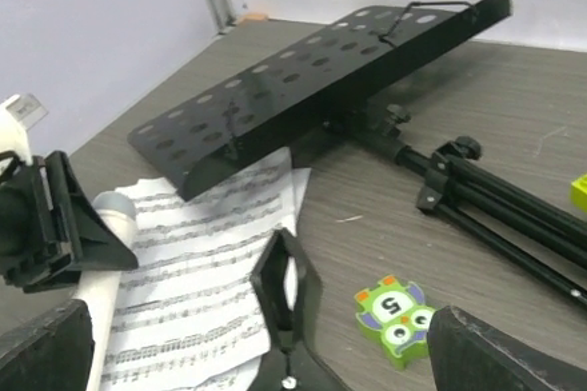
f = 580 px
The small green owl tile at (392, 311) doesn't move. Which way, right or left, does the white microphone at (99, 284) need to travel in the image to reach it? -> Right
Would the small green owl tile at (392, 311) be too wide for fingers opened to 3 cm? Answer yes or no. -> Yes
